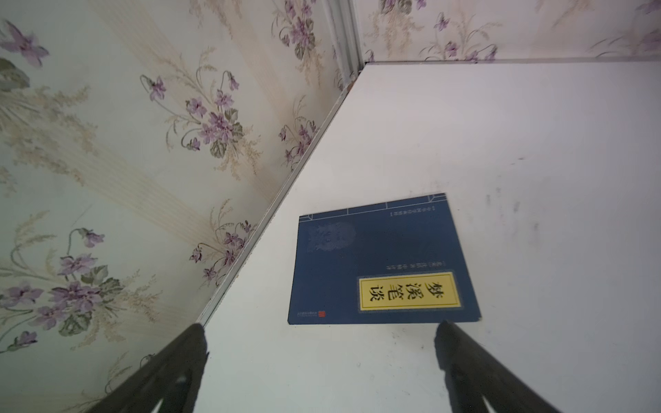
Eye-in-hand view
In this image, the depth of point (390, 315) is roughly 22.2cm.
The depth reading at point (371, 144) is 35.8cm.
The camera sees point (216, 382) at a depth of 24.9cm.
